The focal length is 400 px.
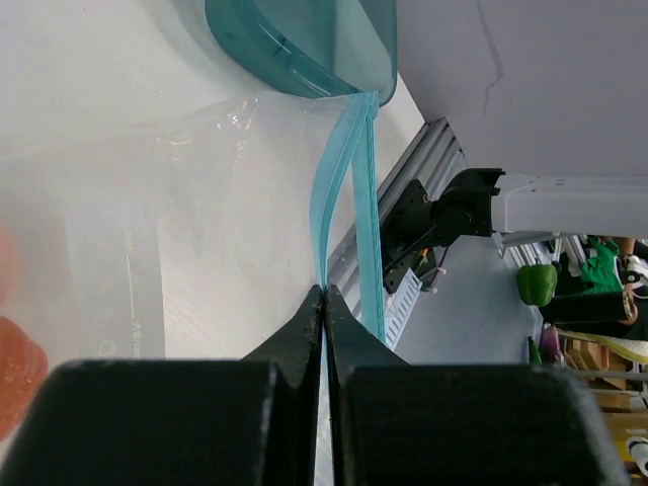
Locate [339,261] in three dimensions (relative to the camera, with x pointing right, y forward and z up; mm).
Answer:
(15, 478, -19)

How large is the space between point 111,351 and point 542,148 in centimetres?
73.2

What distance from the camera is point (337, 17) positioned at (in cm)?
57.1

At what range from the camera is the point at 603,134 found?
64.3cm

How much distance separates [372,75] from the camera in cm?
49.5

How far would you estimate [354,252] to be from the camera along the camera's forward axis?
0.498m

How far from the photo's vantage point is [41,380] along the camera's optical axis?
0.823 ft

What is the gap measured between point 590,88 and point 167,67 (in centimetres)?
61.8

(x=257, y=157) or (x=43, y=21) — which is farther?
(x=257, y=157)

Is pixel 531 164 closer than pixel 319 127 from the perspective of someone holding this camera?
No

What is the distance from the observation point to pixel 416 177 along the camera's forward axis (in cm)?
64.0

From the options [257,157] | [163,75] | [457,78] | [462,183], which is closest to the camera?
[163,75]

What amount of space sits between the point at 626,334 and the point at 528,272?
0.757 meters

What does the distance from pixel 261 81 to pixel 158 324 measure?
0.285 metres

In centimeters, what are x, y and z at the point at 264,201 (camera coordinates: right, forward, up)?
(-6.6, 41.4, 4.6)

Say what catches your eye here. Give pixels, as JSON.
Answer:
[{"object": "strip", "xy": [323, 233]}, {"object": "teal zipper", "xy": [344, 162]}]

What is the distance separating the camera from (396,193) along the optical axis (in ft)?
1.932

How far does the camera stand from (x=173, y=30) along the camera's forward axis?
37.5cm
